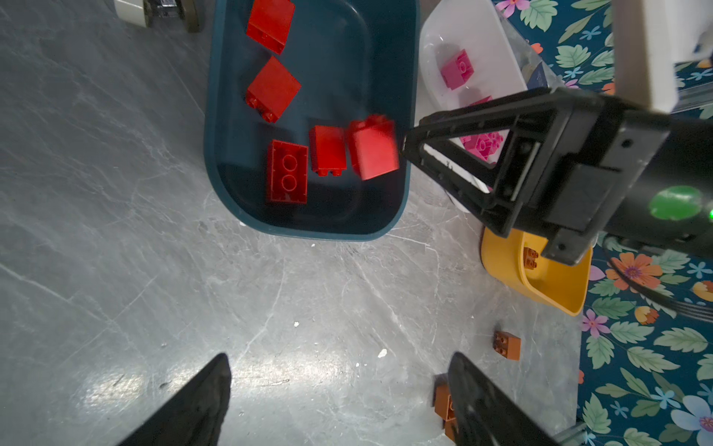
Query: In the gripper's own frame, what is the left/right and up/down move toward the white bin at [435, 46] in cm?
Result: 11.9 cm right / 13.6 cm up
Query: In the camera's picture, would you move the gripper up or down to point at the red brick at [373, 148]?
Result: Up
Query: Determine the left-right offset of the red brick at [373, 148] from the fingertips. (Unit: cm)
Result: 2.2 cm right
Query: What's the range from the camera to the white bin at [435, 46] in cm?
Result: 33.0 cm
